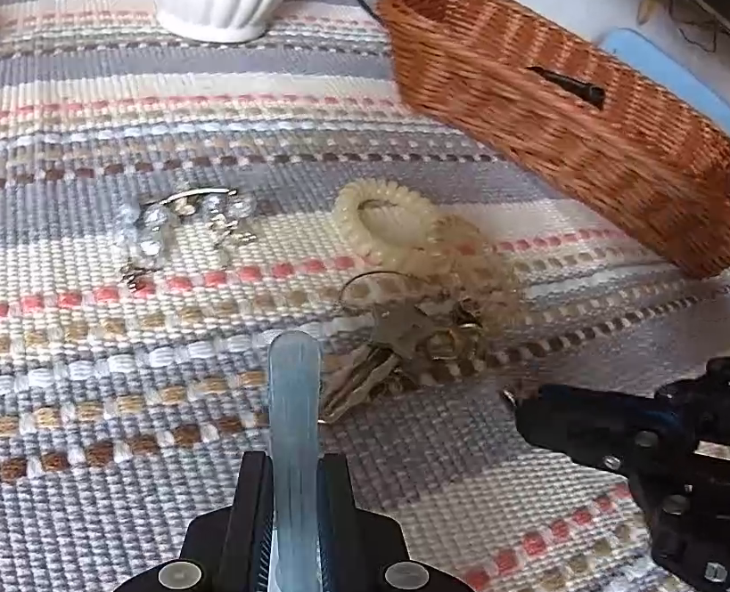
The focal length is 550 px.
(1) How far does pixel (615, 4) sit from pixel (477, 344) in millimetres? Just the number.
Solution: 656
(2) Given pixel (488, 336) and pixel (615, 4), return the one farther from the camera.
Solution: pixel (615, 4)
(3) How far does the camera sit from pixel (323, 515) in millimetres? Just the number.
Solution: 98
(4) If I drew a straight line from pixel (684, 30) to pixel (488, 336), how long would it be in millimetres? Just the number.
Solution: 820
